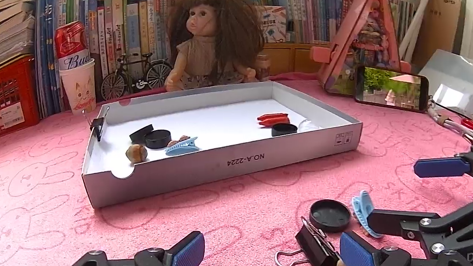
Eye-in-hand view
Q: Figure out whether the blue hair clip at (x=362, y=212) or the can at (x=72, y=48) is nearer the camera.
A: The blue hair clip.
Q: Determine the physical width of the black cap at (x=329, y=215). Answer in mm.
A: The black cap at (x=329, y=215): about 33mm.
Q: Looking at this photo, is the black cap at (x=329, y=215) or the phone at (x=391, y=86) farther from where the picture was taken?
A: The phone is further away.
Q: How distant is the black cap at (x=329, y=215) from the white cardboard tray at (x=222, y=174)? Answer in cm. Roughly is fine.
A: Best guess: 10cm.
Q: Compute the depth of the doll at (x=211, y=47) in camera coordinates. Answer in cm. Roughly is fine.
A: 48cm or so.
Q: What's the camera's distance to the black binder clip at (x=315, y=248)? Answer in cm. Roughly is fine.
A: Around 17cm.
